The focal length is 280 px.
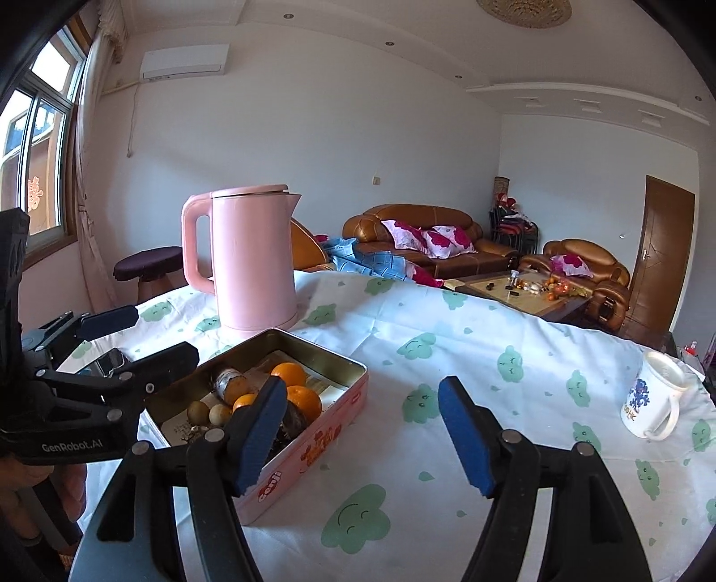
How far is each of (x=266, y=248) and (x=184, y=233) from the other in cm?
15.0

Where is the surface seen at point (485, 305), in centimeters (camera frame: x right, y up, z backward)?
(20.2, 0.5, -41.6)

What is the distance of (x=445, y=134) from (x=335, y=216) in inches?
79.37

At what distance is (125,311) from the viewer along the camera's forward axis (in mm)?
158

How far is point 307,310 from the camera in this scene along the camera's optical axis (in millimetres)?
490

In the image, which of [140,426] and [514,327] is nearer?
[140,426]

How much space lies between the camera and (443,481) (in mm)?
200

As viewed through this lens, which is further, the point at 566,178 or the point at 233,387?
the point at 566,178

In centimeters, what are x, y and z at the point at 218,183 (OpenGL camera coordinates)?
(-124.5, 109.0, -198.5)

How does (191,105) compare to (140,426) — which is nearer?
(140,426)

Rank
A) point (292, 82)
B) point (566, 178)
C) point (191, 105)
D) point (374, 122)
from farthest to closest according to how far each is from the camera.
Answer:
point (566, 178)
point (374, 122)
point (292, 82)
point (191, 105)

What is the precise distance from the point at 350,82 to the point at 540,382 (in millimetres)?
3159

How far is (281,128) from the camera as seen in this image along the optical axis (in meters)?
2.09

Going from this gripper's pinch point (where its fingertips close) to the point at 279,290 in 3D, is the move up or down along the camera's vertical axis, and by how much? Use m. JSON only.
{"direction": "up", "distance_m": 0.064}

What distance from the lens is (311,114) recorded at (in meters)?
2.17

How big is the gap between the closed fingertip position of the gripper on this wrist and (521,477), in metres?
0.09

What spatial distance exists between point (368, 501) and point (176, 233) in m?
2.51

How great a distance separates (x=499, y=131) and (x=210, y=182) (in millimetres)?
4490

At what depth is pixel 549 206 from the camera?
326.0 centimetres

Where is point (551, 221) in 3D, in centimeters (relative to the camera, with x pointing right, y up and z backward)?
(289.1, 132.2, -329.4)

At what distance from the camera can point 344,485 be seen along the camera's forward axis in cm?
19.8

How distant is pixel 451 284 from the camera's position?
172.5 cm

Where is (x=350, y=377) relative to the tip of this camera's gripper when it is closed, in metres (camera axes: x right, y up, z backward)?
(-0.013, -0.041, -0.174)

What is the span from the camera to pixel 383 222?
264.3cm

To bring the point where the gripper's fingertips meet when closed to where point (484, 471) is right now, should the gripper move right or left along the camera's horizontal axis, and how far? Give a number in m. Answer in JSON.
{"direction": "right", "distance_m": 0.037}

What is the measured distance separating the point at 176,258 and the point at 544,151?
4.89 meters

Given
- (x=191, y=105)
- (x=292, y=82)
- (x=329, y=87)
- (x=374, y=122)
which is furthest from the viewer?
(x=374, y=122)
